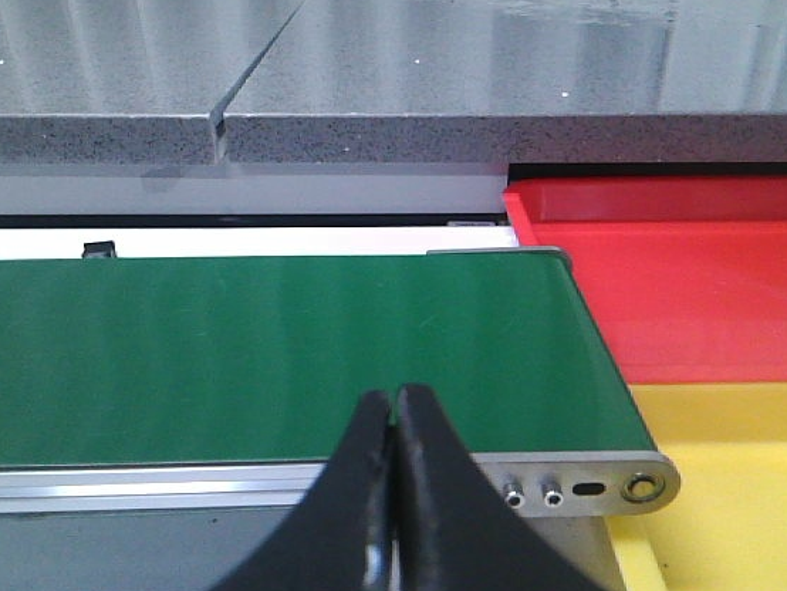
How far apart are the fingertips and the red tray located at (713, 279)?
17.0 inches
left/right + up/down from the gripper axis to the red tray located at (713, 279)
right: 8.5 inches; down: 4.6 inches
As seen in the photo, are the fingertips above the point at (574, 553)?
yes
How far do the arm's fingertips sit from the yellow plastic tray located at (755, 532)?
10.1 inches
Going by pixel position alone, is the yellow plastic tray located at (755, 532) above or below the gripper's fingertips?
below
